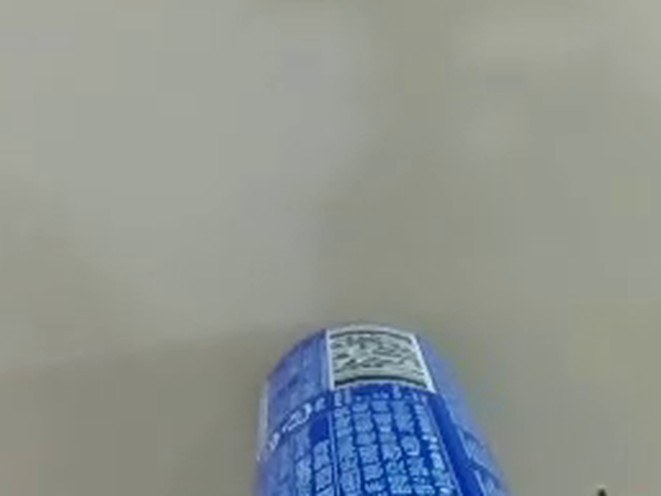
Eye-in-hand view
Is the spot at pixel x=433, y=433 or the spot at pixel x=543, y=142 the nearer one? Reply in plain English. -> The spot at pixel x=433, y=433, I think.
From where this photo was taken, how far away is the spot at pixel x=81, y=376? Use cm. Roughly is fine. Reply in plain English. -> About 23 cm from the camera.
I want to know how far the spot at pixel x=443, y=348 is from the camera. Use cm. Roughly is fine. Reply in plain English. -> I'd say 23 cm.
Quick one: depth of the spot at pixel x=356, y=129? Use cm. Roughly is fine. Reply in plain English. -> Looks like 22 cm.
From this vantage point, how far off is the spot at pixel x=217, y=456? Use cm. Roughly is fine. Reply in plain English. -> That's 24 cm.
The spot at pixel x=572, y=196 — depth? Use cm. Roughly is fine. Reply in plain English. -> The camera is 23 cm from the spot at pixel x=572, y=196.
